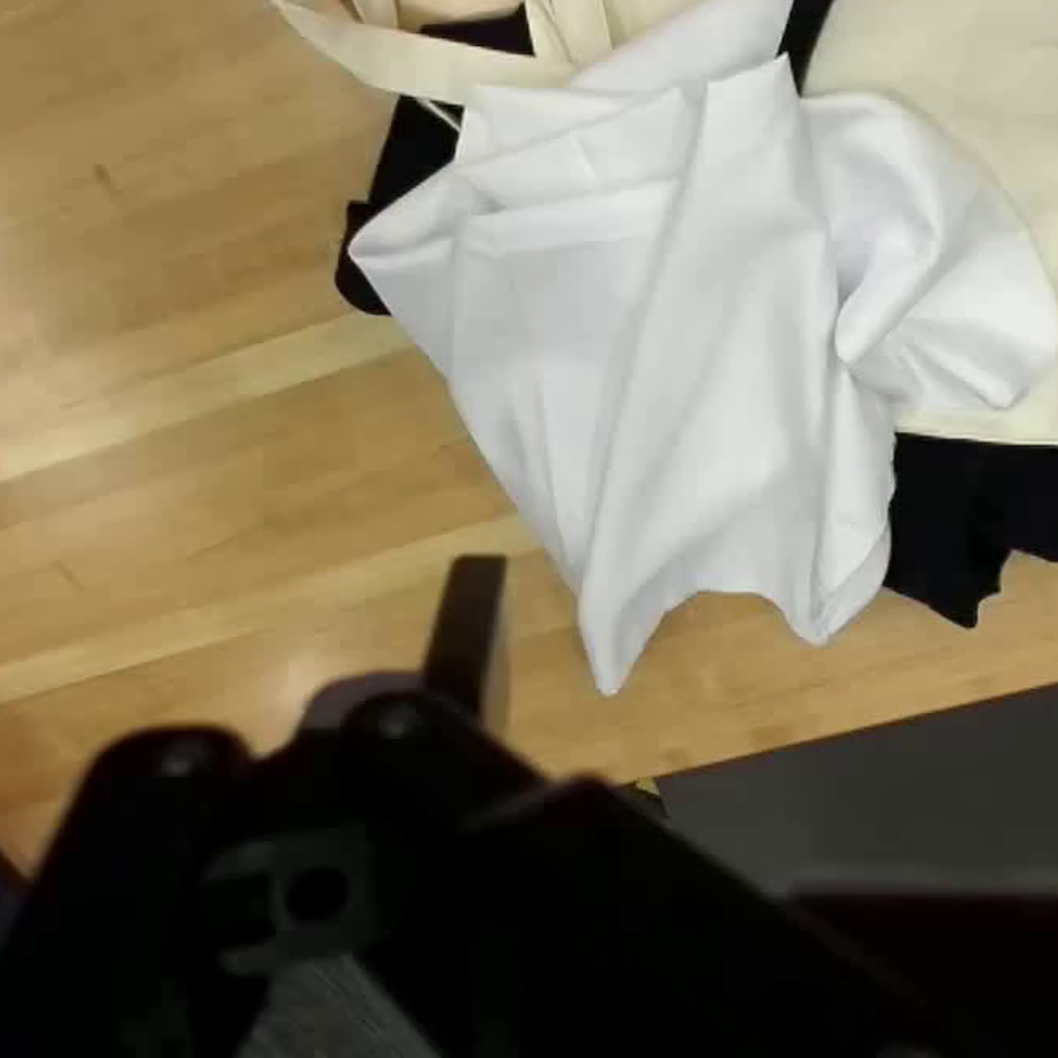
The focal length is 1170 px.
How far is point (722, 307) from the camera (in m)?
0.463
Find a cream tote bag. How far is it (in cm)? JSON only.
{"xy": [972, 34], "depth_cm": 42.9}
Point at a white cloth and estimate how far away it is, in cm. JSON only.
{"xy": [702, 270], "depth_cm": 44.5}
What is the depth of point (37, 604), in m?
0.650
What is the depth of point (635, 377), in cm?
47.9
